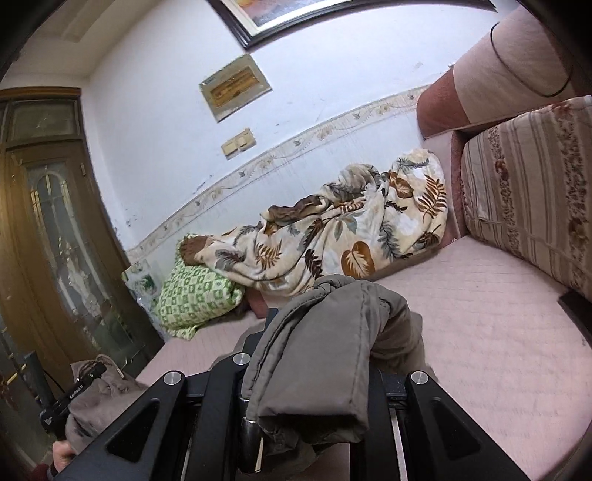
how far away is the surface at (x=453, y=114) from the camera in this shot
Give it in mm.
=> 486
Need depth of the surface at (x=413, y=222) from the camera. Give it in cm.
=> 65.1
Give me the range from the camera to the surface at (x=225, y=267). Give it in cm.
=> 82.5
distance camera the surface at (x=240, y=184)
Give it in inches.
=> 41.6
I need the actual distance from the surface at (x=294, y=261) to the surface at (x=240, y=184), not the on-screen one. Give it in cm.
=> 52.3
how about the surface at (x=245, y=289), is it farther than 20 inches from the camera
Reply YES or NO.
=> YES
